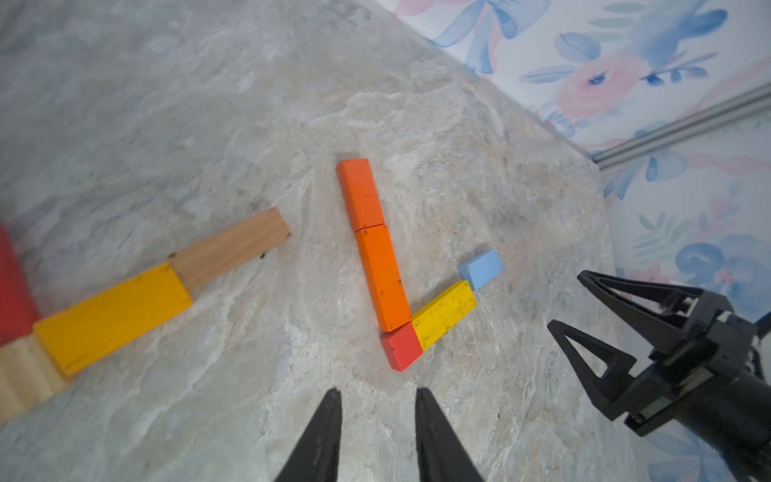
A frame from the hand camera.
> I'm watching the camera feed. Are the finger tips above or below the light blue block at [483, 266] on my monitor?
Below.
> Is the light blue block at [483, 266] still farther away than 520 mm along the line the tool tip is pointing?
No.
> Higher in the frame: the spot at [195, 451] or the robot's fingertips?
The robot's fingertips.
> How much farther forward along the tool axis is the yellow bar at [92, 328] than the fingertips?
Approximately 4.6 cm.
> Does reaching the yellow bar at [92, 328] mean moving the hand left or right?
Left.
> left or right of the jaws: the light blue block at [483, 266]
Right.
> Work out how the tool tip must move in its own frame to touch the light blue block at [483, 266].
12.2 cm right; 7.7 cm down; 21.1 cm forward.
